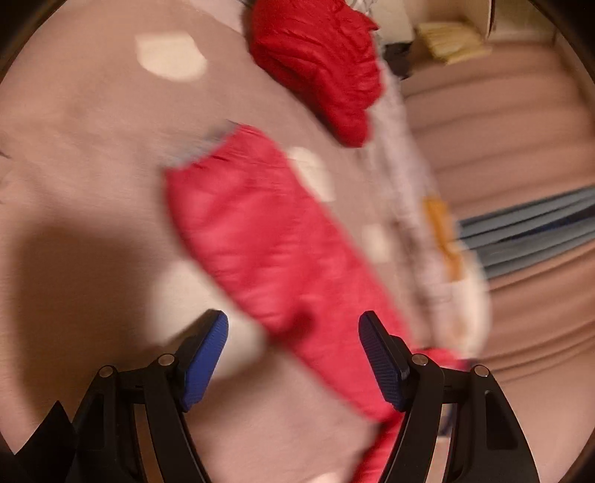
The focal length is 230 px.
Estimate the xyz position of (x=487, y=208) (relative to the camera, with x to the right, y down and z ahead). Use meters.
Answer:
(1.081, -0.264, 0.956)

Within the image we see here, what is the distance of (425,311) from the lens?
19.64 inches

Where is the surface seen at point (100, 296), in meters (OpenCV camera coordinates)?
(-0.070, 0.015, 0.059)

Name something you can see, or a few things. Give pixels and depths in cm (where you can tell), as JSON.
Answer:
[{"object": "folded red jacket", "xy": [319, 55]}, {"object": "grey quilt", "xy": [405, 186], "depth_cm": 54.3}, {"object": "dotted bed cover", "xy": [93, 122]}]

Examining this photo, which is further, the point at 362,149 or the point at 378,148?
the point at 378,148

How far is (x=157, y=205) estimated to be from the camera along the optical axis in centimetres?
8.4

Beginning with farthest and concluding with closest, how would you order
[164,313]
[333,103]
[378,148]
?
[378,148] > [333,103] > [164,313]

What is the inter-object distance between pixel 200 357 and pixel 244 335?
0.040 meters

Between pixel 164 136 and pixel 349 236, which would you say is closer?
pixel 164 136

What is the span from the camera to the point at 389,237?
412 millimetres

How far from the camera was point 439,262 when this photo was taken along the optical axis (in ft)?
1.777

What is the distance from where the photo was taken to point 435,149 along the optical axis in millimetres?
1053

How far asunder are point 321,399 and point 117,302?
14.4 cm

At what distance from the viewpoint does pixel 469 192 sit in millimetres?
1004

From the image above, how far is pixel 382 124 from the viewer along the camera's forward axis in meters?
0.521

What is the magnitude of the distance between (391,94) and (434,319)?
0.734 meters

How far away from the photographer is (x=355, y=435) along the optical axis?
0.172m

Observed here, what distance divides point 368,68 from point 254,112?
298 mm
